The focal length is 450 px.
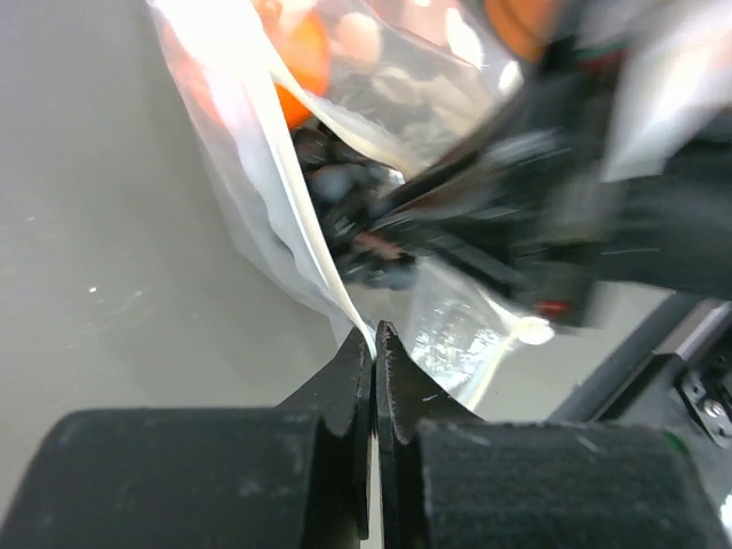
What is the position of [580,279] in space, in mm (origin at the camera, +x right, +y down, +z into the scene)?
(65, 1, 139)

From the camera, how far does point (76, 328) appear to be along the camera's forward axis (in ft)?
0.723

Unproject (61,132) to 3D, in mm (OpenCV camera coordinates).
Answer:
(-162, -74, 230)

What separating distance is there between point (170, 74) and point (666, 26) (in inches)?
9.58

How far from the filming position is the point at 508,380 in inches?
12.00

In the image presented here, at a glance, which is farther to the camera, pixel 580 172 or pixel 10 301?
pixel 10 301

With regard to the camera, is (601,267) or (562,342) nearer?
(601,267)

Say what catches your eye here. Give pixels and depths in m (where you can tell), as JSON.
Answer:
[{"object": "dark berries", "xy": [341, 220], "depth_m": 0.204}, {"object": "orange ball", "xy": [304, 60]}]

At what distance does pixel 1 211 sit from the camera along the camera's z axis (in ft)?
0.709

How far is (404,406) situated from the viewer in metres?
0.080

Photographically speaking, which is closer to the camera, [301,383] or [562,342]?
[301,383]

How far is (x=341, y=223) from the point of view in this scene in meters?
0.204

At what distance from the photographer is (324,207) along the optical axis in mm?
207

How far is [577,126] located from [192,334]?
0.207m

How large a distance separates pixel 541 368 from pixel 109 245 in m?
0.283

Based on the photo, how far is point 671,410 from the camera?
348mm

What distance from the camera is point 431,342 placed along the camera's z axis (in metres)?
0.236
